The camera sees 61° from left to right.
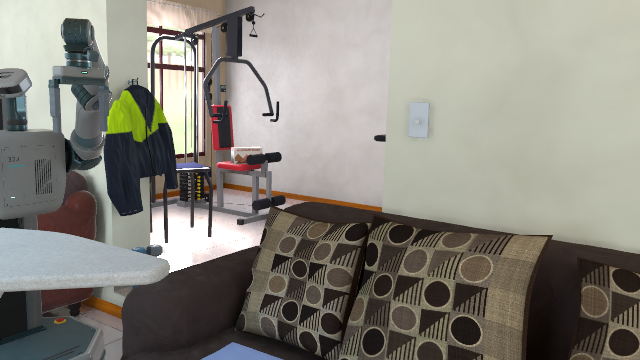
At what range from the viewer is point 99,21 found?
2802mm

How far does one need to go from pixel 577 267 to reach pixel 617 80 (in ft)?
1.791

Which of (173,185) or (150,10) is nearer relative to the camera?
(173,185)

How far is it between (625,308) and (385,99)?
4.685 meters

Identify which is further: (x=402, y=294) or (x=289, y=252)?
(x=289, y=252)

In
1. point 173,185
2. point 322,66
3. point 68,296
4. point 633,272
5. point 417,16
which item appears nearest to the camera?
point 633,272

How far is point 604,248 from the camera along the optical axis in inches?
58.93

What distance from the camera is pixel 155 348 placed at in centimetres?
162.5

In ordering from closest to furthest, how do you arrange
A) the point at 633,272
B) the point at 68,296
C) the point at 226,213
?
the point at 633,272, the point at 68,296, the point at 226,213

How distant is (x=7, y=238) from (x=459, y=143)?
132.8cm

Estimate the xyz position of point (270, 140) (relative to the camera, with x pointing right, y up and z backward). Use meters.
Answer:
(-0.610, 0.487, -6.689)

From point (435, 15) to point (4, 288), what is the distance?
1454 mm

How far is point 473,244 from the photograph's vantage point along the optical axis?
4.554 feet

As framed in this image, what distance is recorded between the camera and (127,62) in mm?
2897

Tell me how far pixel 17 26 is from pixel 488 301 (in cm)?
318.5

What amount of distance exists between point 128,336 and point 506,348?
1.108 meters

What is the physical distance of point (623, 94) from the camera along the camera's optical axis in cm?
151.7

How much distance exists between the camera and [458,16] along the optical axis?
69.03 inches

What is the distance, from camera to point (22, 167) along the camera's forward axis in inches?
73.60

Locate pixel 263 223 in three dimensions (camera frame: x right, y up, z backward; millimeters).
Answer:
(-549, -423, -5276)

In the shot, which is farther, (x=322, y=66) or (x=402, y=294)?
(x=322, y=66)

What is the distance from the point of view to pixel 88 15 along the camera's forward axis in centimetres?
284.8

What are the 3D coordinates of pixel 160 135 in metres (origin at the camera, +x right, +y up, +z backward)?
(-0.891, 0.249, -3.033)
